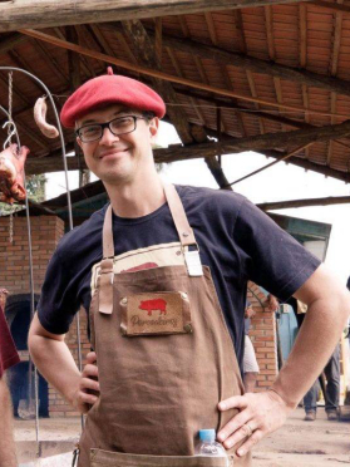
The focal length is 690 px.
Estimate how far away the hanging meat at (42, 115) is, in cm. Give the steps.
Edge pixels: (38, 98), (54, 138)
True span ≈ 23.7 cm
Apparent span = √((54 − 38)² + (138 − 98)²) = 43 px
Distance = focal length × true span / apparent span = 690 × 23.7 / 43 = 380.3 cm
